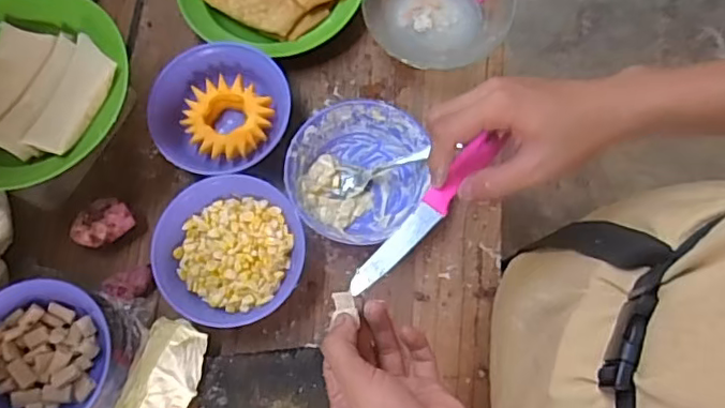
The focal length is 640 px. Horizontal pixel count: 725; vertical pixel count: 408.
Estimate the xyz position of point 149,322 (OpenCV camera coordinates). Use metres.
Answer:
(-0.215, 0.119, 0.622)

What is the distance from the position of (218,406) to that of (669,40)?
168.4 cm

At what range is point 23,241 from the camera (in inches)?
26.22

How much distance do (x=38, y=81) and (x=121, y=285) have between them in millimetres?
226

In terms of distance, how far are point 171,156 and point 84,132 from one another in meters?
0.09

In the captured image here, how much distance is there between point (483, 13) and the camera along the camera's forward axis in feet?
2.48

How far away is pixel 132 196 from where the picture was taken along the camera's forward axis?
698mm

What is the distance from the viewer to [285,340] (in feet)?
2.07

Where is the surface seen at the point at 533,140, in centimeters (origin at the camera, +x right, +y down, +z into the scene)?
(11.1, -4.1, 42.7)

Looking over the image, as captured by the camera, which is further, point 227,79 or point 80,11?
point 227,79

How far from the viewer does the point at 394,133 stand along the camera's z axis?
0.68 meters

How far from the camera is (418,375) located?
447 millimetres

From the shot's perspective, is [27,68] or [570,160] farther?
[27,68]

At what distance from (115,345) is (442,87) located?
1.484 feet

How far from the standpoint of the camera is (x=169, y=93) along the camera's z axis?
67.4 centimetres

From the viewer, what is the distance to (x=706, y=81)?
427 mm

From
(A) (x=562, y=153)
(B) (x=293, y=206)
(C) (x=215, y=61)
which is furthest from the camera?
(C) (x=215, y=61)

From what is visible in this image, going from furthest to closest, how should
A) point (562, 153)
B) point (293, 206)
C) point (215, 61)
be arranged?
point (215, 61) > point (293, 206) > point (562, 153)

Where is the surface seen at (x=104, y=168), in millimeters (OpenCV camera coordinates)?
(-294, -40, 703)

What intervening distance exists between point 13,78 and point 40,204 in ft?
0.46

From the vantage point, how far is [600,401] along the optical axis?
1.291 feet

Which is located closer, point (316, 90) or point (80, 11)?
point (80, 11)

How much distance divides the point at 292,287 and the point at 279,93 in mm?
216
